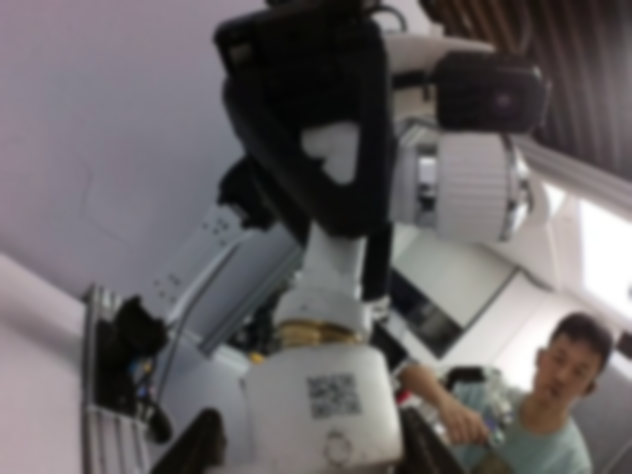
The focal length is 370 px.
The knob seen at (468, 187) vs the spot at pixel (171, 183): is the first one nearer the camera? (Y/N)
Y.
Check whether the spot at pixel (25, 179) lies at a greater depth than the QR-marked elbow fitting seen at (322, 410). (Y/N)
Y.
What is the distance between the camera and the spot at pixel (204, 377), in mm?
727 mm.
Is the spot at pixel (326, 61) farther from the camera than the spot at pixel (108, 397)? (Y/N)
N.
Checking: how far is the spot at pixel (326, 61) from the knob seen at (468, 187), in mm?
69 mm.
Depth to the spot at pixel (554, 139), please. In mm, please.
2221 mm.
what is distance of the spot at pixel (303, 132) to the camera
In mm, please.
129 mm.
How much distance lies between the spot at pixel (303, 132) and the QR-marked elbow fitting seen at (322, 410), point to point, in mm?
94 mm.
